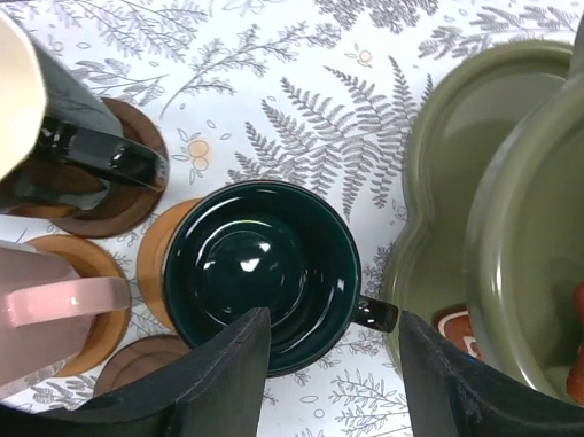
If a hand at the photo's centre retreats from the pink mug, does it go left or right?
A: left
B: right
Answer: B
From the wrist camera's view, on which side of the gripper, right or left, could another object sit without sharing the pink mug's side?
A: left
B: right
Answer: B
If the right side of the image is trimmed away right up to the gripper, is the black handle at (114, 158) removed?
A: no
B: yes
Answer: A
